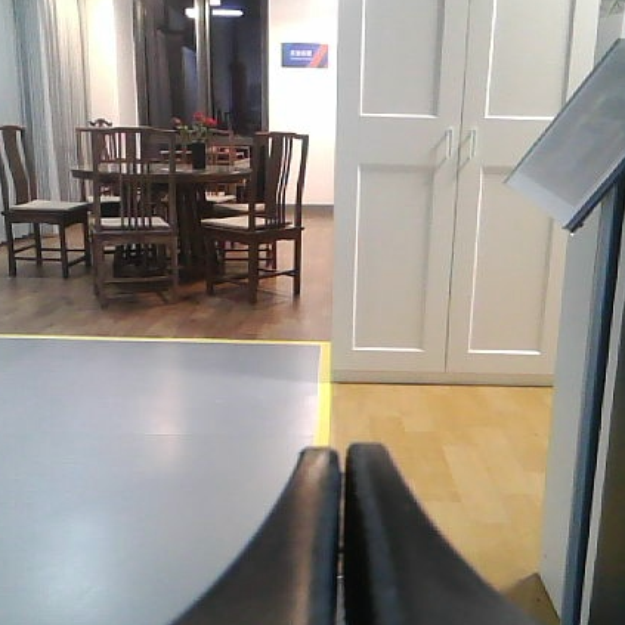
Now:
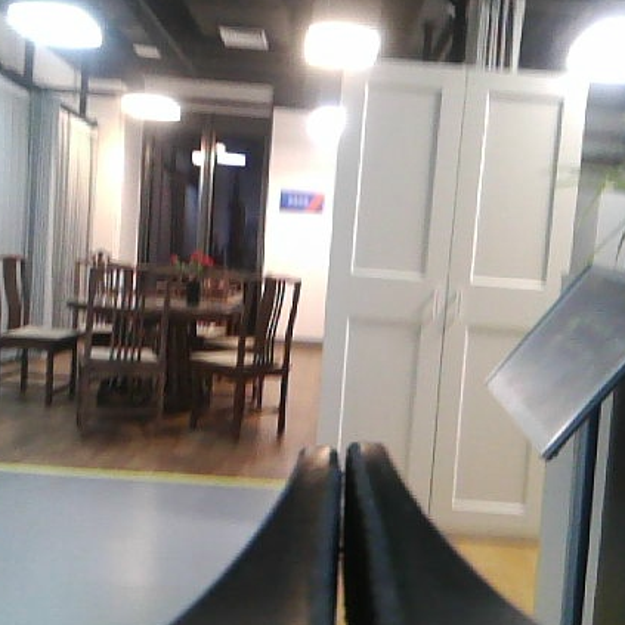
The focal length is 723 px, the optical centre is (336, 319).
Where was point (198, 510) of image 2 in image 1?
[220, 366]
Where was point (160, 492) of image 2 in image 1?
[182, 352]
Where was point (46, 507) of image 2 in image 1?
[73, 369]
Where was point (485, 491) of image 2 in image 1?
[502, 334]
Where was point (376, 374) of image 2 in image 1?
[389, 223]
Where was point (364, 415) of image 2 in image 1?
[378, 268]
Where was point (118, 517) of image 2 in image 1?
[144, 375]
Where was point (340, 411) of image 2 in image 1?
[354, 262]
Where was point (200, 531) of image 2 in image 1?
[223, 384]
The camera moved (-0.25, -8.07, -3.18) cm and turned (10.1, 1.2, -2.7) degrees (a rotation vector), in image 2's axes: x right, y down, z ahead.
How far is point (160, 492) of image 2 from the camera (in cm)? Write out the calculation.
In image 1: (182, 352)
Lens distortion: small
Without the rotation = (182, 352) rotated by (-10.1, -1.2, 2.7) degrees = (158, 475)
Disparity in y = 475 - 492 = -17 px
Pixels from centre = 475 - 319 = 156 px
Depth = (focal length × move down - pixels from centre × move ahead) / disparity = (723 × (-8.07) - 156 × (-3.18)) / (-17) = (-5834.61 - (-496.08)) / (-17) = -5338.53 / (-17) = 314.0 cm
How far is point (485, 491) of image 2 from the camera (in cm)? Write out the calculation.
In image 1: (502, 334)
Lens distortion: small
Without the rotation = (502, 334) rotated by (-10.1, -1.2, 2.7) degrees = (485, 471)
Disparity in y = 471 - 491 = -20 px
Pixels from centre = 471 - 319 = 152 px
Depth = (focal length × move down - pixels from centre × move ahead) / disparity = (723 × (-8.07) - 152 × (-3.18)) / (-20) = (-5834.61 - (-483.36)) / (-20) = -5351.25 / (-20) = 267.6 cm
